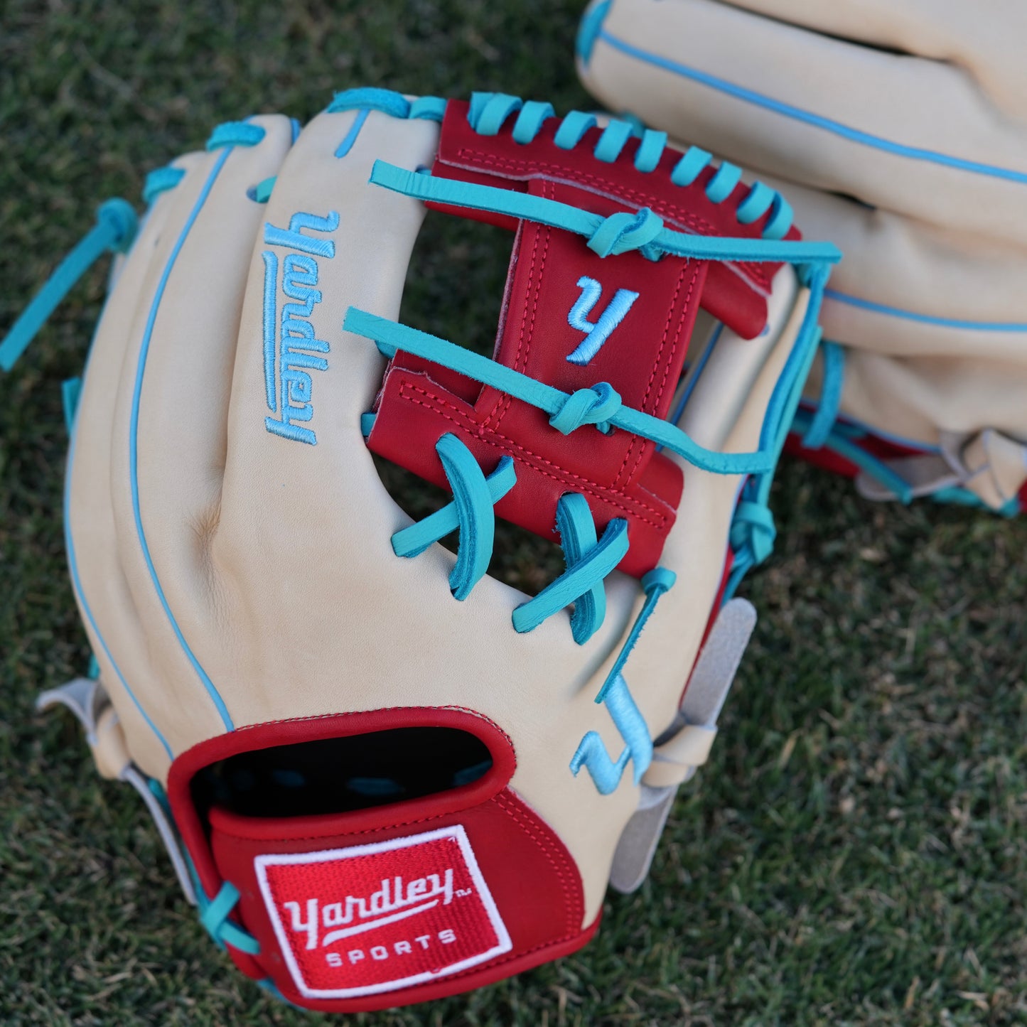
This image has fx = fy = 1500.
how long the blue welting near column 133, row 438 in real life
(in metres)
0.192 meters
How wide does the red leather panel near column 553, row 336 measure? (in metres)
0.116 meters
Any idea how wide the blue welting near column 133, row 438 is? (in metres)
0.003 meters
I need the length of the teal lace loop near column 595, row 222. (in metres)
0.151 meters
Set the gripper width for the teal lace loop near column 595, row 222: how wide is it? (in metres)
0.008 meters
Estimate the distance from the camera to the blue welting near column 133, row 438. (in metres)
0.500 meters
